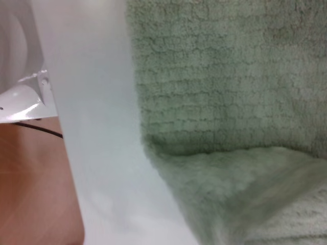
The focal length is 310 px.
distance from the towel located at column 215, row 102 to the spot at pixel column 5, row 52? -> 0.137 m
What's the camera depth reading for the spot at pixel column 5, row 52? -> 0.198 m
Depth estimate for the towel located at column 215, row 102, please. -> 0.198 m
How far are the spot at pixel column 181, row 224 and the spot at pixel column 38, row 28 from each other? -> 0.169 m
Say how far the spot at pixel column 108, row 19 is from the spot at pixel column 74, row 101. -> 0.059 m
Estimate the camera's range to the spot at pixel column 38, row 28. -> 0.192 m
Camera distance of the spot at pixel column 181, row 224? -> 0.237 m
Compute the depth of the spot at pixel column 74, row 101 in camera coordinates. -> 0.208 m
